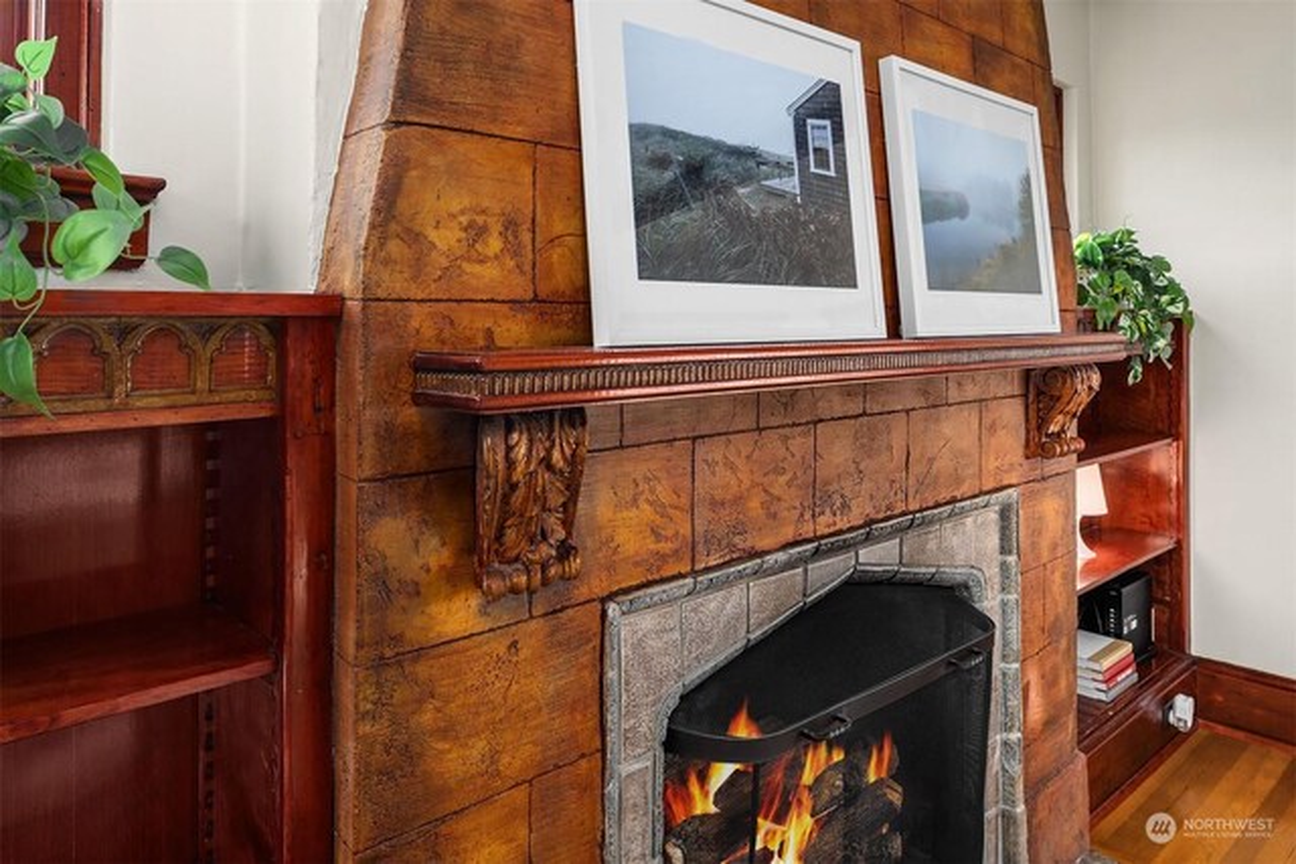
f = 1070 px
**Question:** bigger one? the carved wooden corbel at 529,498 vs the framed photograph of foggy water at 966,207
**Answer:** bigger is the framed photograph of foggy water

**Question:** Say which is more distant from the camera: the framed photograph of foggy water at 966,207 or the carved wooden corbel at 529,498.
**Answer:** Probably the framed photograph of foggy water.

**Question:** Roughly how far is the framed photograph of foggy water at 966,207 from the carved wooden corbel at 529,498 in the actual scene? Round it.
**Answer:** About 1.6m apart.

